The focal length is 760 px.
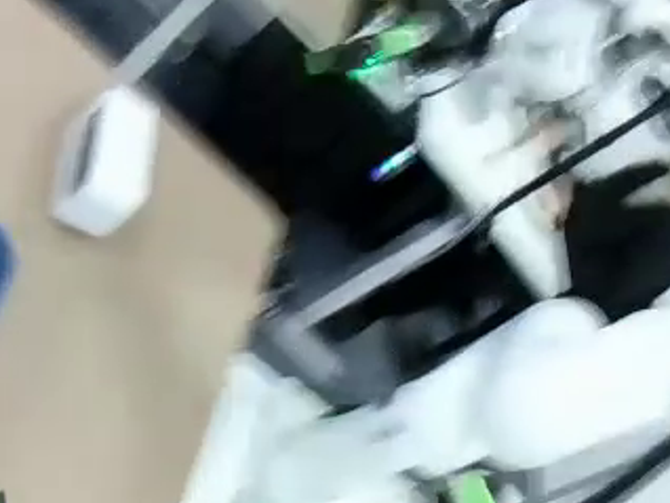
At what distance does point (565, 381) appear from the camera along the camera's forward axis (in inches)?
27.60

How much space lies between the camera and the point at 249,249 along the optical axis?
85.0 centimetres

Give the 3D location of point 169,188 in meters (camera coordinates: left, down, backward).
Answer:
(0.174, -0.068, -0.796)

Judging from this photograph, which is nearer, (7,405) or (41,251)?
(7,405)

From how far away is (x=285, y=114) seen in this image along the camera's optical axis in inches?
75.37

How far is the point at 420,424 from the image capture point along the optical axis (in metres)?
0.788

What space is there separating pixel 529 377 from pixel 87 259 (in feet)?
1.405

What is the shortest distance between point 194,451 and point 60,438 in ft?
0.441

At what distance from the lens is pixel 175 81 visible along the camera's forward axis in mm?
2197

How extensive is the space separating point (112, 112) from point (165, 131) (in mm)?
179

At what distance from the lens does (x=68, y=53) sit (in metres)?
0.781

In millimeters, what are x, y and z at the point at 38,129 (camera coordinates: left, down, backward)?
(281, -121, -690)

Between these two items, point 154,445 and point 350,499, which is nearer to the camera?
point 154,445

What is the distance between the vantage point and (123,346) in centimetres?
63.5

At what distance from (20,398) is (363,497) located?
42.9cm

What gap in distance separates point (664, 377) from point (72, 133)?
613 mm

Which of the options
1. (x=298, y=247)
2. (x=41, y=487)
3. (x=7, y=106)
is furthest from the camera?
(x=298, y=247)

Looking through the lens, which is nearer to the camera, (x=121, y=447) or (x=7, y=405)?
(x=7, y=405)

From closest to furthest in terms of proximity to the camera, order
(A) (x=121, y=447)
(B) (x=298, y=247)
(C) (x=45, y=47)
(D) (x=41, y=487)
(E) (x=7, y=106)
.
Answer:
(D) (x=41, y=487)
(A) (x=121, y=447)
(E) (x=7, y=106)
(C) (x=45, y=47)
(B) (x=298, y=247)

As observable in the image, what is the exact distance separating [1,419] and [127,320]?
0.556ft

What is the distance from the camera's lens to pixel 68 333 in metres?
0.595

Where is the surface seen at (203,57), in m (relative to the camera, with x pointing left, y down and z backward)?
(0.373, -0.569, -2.160)

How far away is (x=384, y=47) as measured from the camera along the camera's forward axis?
753 mm
